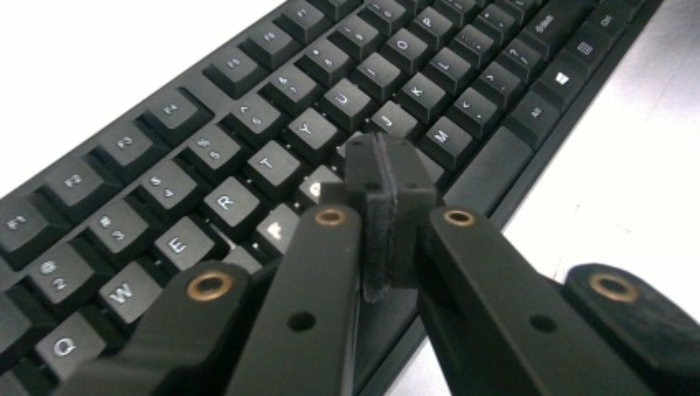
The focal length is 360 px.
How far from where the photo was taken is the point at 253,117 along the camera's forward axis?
0.126m

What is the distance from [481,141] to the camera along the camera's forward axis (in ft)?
0.450

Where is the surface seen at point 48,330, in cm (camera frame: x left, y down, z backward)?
(8.3, 3.7, -9.8)

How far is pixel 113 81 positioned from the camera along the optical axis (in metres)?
0.153

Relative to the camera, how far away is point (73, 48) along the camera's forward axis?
15.8 centimetres

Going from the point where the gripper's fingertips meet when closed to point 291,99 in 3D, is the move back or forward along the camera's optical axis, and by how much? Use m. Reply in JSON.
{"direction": "forward", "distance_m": 0.023}

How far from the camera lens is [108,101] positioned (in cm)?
14.9

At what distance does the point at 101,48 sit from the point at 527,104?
0.610ft

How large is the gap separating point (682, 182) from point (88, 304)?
0.761 feet

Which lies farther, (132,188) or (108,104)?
(108,104)

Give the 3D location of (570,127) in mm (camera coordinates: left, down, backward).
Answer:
(-91, -29, -147)

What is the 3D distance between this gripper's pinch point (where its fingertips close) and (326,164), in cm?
2.3

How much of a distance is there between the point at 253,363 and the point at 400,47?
13.3 cm

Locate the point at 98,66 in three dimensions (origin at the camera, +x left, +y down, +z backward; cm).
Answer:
(11.0, -5.7, -15.6)

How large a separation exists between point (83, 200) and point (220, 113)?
0.052 meters

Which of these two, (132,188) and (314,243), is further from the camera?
(132,188)

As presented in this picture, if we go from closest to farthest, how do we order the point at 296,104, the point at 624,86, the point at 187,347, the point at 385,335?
the point at 187,347 → the point at 385,335 → the point at 296,104 → the point at 624,86

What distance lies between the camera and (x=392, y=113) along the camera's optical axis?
0.437 ft

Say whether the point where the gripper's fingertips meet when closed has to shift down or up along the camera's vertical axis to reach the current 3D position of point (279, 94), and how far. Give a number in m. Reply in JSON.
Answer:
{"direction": "up", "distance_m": 0.034}

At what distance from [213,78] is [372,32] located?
66 mm

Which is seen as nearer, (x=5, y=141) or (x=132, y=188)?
(x=132, y=188)

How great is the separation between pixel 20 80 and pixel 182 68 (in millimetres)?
64

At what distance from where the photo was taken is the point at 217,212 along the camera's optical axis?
0.112 metres

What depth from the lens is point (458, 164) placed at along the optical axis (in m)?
0.131

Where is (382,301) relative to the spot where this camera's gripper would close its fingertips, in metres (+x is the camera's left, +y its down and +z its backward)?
(-0.005, 0.036, -0.002)

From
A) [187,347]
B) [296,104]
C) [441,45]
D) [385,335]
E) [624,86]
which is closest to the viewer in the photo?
[187,347]

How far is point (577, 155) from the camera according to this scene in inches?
6.23
